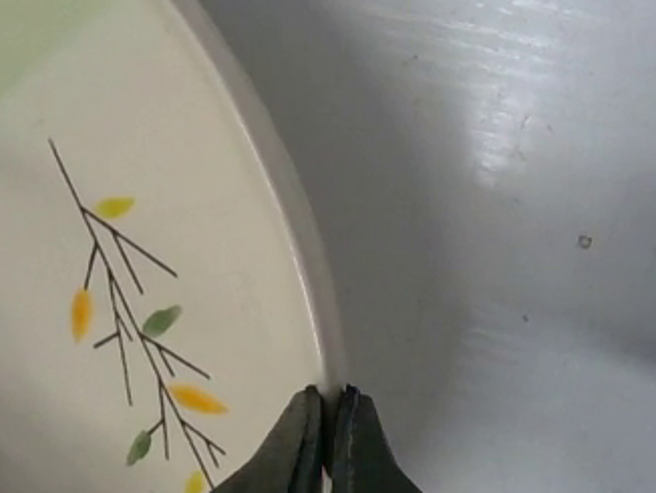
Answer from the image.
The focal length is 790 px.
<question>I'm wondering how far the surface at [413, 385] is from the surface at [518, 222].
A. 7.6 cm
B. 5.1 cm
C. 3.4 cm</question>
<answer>B</answer>
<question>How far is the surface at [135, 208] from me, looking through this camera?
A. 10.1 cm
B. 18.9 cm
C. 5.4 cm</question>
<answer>B</answer>
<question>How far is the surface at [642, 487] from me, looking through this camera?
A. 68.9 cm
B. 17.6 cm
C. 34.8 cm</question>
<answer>B</answer>
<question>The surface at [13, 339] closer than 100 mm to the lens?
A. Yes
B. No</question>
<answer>B</answer>
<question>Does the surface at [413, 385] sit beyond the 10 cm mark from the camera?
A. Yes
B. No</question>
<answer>A</answer>
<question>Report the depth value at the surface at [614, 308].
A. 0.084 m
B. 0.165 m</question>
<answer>B</answer>
